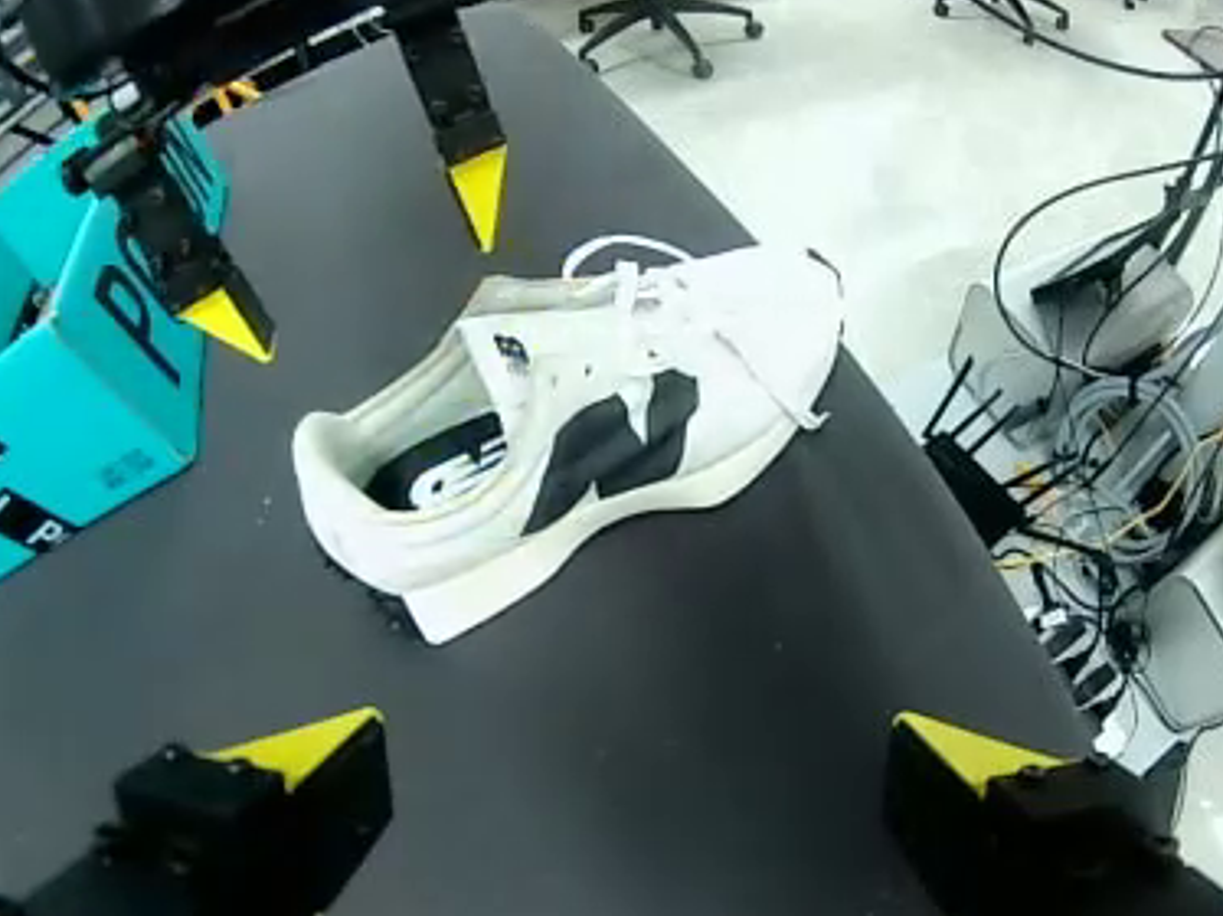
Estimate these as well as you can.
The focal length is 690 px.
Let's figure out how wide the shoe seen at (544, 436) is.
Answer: Just about 12.7 cm.
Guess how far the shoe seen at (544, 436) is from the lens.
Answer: The shoe seen at (544, 436) sits about 27.1 cm away.
